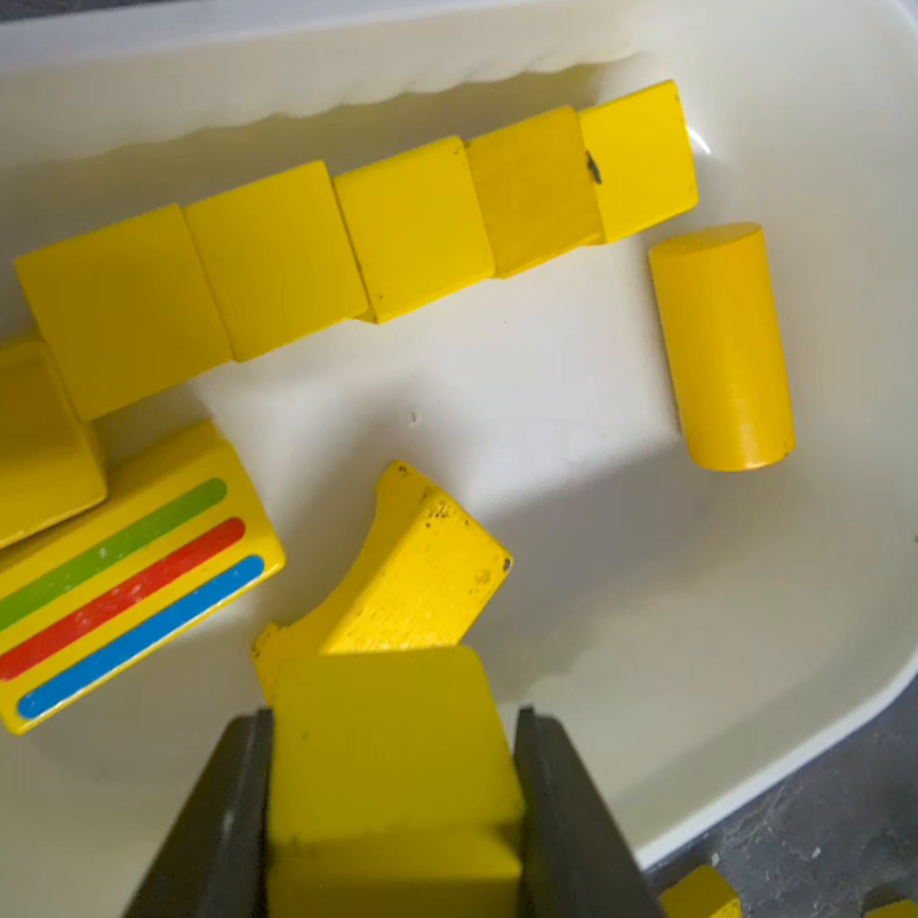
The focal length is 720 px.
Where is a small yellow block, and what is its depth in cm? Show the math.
Position in the image: (270, 230)
Endpoints: (210, 285), (347, 236)
Size in the image = √((347 − 210)² + (285 − 236)²) = 145 px
Physical size ≈ 2.9 cm
Distance from the camera = focal length × physical size ÷ size in the image = 720 × 2.9 ÷ 145 = 14.4 cm
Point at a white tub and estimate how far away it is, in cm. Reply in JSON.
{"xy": [713, 613], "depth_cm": 19.9}
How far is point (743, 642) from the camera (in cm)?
18.9
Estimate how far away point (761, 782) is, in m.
0.156
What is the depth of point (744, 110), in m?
0.187
